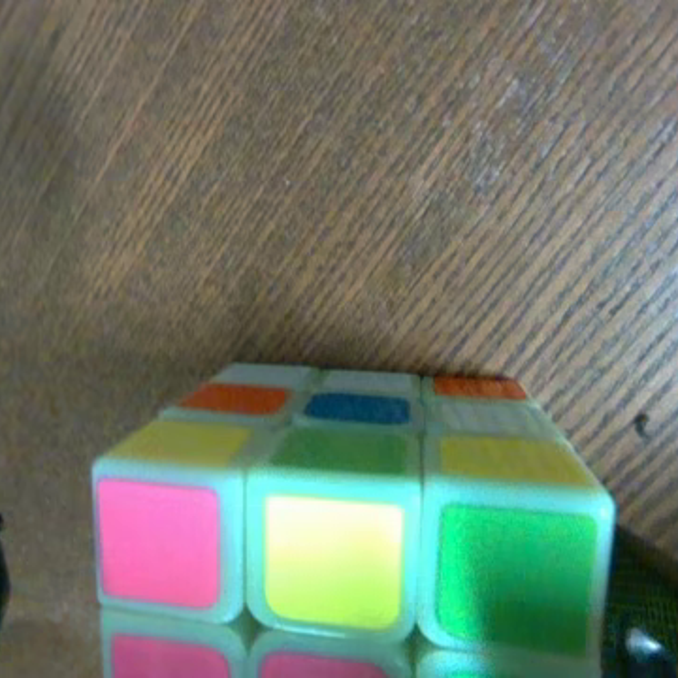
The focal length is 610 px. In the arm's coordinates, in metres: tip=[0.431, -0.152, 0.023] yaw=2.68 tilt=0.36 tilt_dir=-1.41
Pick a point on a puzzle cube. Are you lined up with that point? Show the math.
Puzzle cube: pixel (168, 479)
Spot straight below the gripper: (277, 561)
Gap right in the picture: about -0.008 m
Gap up in the picture: about 0.022 m
Picture right, in the arm's axes = (cos(yaw), sin(yaw)) = (cos(2.68), sin(2.68)) = (-0.895, 0.445)
Picture up, in the arm's axes = (-sin(yaw), cos(yaw)) = (-0.445, -0.895)
Move = gap right * picture right + gap up * picture up = -0.008 * (-0.895, 0.445) + 0.022 * (-0.445, -0.895) = (-0.003, -0.023) m
Goal = tip + move = (0.431, -0.152) + (-0.003, -0.023) = (0.428, -0.175) m
Distance to move = sqrt((-0.003)^2 + (-0.023)^2) = 0.023 m
Lined up (within 0.02 m)? 0.023 >= 0.02, so no
